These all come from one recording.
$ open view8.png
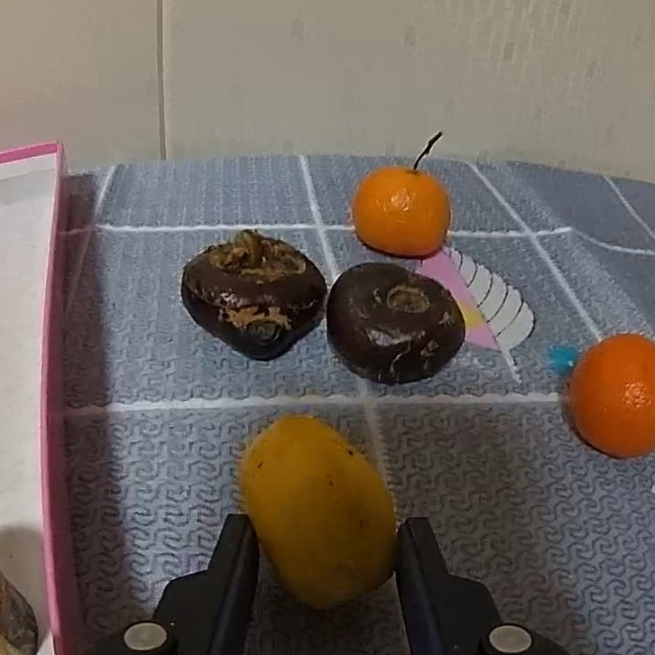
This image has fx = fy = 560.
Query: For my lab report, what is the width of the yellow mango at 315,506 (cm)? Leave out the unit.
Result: 2.8
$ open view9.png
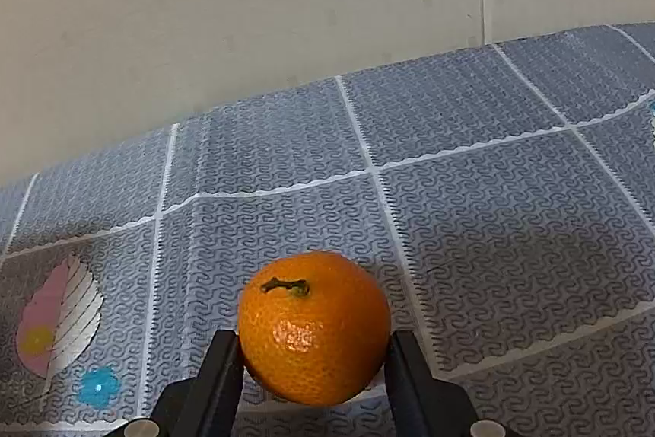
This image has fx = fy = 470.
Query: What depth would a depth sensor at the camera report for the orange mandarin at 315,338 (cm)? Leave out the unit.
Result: 10.4
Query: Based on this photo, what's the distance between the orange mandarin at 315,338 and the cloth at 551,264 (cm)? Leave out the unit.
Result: 10.1
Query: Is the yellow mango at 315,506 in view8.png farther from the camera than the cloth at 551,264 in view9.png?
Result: no
